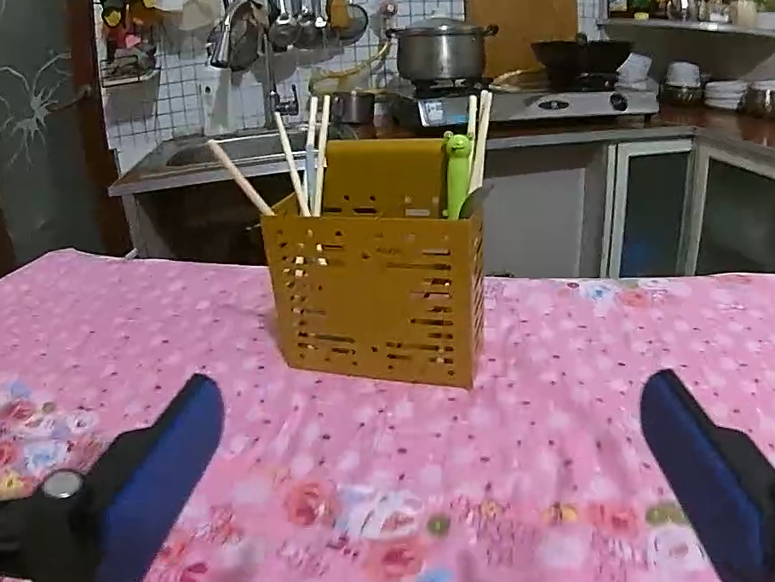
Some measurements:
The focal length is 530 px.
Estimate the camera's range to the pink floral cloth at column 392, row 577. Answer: The camera is 21.8 centimeters from the pink floral cloth at column 392, row 577.
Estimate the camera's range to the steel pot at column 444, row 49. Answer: The camera is 130.5 centimeters from the steel pot at column 444, row 49.
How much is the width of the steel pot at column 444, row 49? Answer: Roughly 23.2 centimeters.
